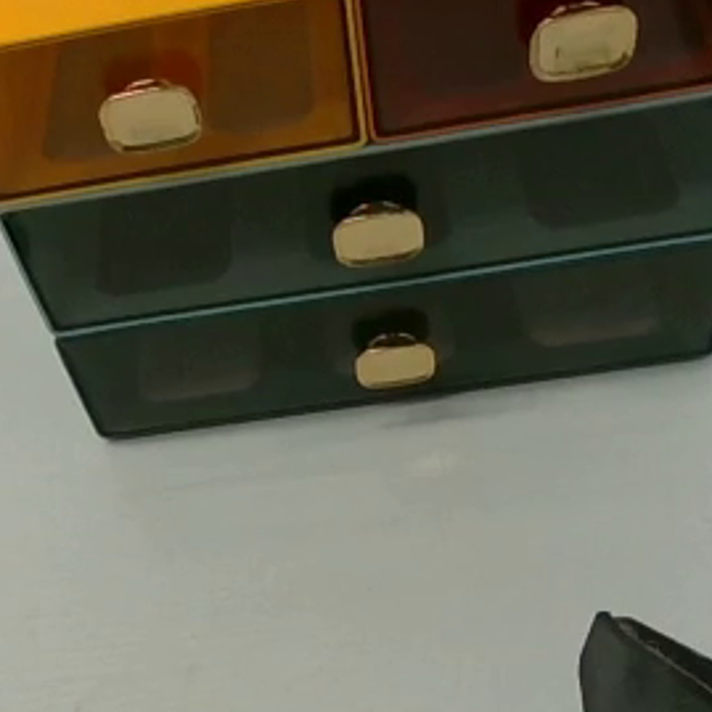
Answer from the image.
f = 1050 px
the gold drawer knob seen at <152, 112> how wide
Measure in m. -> 0.036 m
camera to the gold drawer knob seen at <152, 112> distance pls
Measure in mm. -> 393 mm
